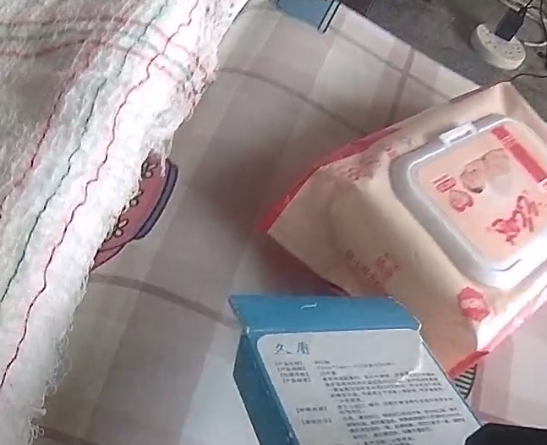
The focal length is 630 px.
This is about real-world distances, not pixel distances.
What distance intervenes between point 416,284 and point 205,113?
0.151m

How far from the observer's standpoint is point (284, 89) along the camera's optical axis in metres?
0.365

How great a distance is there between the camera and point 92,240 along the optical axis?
252mm

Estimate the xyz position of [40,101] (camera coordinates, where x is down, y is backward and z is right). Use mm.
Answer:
(-58, -270, -106)

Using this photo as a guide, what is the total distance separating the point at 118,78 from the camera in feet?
0.931

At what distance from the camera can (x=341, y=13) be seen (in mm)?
423

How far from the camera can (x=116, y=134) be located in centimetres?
27.0

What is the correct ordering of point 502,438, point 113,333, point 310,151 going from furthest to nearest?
point 310,151, point 113,333, point 502,438

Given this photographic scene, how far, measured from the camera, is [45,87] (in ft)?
0.904

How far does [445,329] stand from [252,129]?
0.153 m

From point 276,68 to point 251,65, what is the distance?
1.5cm

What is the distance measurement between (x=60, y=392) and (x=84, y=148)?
0.100m

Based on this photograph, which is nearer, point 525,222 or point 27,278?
point 27,278

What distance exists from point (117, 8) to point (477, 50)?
1141 mm

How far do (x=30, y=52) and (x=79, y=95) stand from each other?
57mm

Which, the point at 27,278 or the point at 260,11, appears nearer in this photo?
the point at 27,278

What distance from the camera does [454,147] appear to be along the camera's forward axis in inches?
12.04

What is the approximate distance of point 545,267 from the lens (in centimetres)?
28.4

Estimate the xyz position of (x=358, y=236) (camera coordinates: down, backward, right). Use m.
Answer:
(0.006, -0.276, 0.037)

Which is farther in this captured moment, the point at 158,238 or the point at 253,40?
the point at 253,40

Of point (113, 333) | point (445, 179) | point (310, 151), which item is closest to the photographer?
point (113, 333)

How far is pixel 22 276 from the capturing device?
21.6 cm

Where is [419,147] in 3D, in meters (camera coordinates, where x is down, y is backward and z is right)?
(-0.037, -0.299, 0.069)
